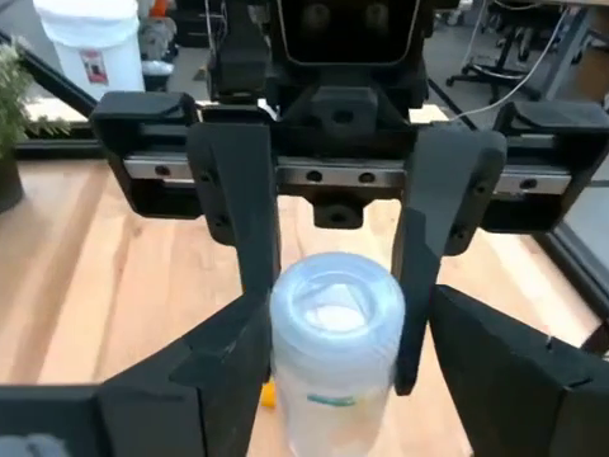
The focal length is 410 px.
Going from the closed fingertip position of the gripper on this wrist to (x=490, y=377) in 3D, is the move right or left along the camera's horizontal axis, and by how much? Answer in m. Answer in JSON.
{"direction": "right", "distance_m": 0.023}

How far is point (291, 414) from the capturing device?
0.362 feet

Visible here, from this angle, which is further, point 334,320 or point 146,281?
point 146,281

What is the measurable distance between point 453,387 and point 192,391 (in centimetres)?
6.1

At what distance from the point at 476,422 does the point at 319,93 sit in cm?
11.1

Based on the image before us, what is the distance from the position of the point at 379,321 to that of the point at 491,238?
468 mm

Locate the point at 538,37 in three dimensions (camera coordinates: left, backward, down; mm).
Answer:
(-1734, -3003, -1414)

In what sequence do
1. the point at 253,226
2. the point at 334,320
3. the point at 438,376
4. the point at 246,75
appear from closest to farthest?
the point at 334,320 < the point at 253,226 < the point at 438,376 < the point at 246,75

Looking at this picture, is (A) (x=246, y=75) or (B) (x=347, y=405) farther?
(A) (x=246, y=75)

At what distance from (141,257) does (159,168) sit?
1.006 ft

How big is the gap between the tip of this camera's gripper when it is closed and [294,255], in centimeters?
35.0

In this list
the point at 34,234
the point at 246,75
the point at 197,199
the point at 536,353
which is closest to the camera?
the point at 536,353

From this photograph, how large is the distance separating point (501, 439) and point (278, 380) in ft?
0.176

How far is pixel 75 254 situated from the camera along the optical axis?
1.422 feet

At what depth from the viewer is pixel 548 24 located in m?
2.694

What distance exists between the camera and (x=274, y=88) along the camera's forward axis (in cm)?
15.2

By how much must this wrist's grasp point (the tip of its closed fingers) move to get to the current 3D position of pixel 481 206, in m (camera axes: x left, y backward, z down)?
(-0.049, -0.032, -0.027)

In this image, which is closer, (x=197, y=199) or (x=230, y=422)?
(x=230, y=422)

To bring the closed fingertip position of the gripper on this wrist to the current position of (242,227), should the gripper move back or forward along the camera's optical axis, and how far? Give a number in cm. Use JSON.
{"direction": "forward", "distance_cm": 1.9}

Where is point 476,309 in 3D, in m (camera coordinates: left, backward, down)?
(-0.037, -0.087, 0.017)

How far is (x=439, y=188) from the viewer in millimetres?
127

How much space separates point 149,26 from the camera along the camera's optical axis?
266.3 centimetres

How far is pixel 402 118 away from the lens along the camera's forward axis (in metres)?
0.150

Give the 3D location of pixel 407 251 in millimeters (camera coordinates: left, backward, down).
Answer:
(-30, -121, 7)

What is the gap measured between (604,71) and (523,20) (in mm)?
780

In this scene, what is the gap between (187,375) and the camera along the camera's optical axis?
6.1 centimetres

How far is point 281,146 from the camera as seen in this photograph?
0.500 ft
